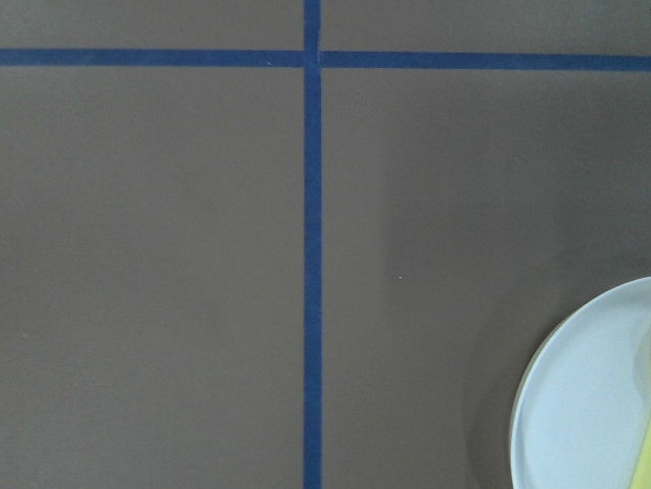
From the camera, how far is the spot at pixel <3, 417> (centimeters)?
25.3 cm
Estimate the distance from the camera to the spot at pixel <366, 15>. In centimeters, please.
27.7 cm
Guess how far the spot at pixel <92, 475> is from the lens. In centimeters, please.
25.4 cm
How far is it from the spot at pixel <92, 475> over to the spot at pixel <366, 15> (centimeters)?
29.6 cm
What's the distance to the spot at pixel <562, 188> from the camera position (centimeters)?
27.9 cm
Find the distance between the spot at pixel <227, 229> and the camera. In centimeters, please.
26.6 cm
